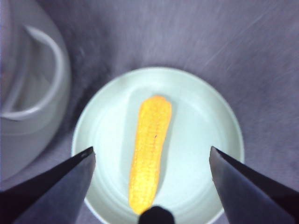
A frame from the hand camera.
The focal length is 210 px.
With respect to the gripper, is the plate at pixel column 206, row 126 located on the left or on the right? Right, as far as I can tell.
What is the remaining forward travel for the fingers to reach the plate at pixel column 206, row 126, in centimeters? It's 13.5 centimeters.
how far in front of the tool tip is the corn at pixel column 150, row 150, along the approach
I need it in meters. 0.090 meters forward.
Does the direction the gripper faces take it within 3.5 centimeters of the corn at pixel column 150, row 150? No
